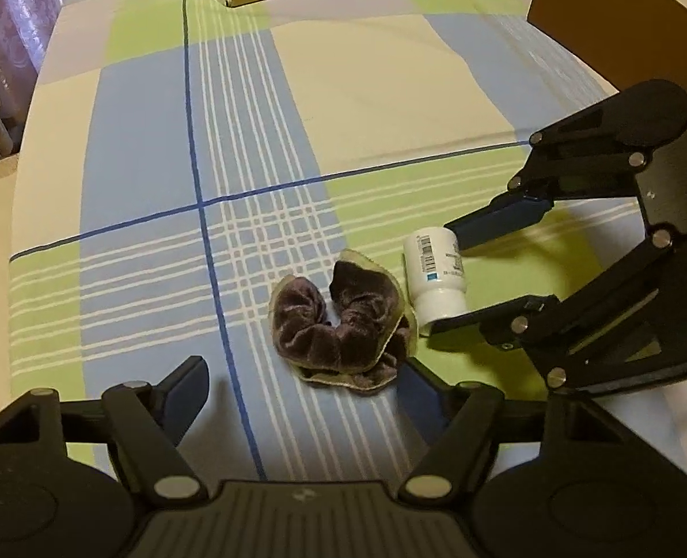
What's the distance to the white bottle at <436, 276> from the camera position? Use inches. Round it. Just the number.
8

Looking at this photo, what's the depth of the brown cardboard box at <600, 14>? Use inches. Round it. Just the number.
11

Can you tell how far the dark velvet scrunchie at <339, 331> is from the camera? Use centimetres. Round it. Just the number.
17

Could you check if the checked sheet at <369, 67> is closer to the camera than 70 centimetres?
Yes

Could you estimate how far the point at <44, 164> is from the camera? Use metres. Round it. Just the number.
0.24

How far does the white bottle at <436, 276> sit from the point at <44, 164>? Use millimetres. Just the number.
262

